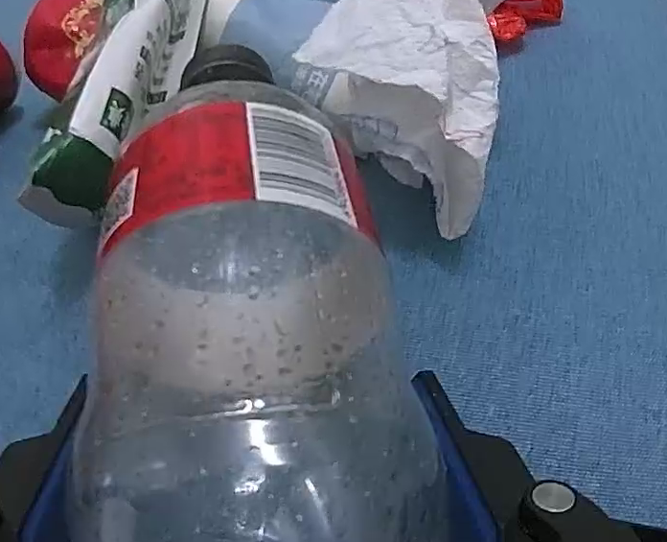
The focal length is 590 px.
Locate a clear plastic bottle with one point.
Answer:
(248, 345)

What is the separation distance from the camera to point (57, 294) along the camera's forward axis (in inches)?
6.54

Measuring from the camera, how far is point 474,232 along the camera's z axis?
16.6cm

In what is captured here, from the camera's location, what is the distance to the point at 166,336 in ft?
0.283

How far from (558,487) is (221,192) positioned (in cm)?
7.3

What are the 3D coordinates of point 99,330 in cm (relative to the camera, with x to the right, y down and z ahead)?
(-4.0, 1.1, 9.5)

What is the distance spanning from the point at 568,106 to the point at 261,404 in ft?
0.561

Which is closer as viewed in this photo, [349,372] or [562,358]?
[349,372]

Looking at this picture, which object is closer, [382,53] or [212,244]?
[212,244]

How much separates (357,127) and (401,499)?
98 mm

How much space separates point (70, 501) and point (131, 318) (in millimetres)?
31

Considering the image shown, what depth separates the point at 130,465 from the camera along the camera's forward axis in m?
0.076

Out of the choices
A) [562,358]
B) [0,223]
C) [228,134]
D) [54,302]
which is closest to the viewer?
[228,134]

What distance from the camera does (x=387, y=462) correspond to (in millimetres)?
83

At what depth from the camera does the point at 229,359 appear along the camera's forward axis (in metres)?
0.084

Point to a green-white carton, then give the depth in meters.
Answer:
[143,48], 0.156 meters

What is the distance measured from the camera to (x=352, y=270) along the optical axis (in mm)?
101

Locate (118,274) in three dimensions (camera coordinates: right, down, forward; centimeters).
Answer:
(-3.6, 0.1, 9.5)

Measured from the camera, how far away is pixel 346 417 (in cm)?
8.3
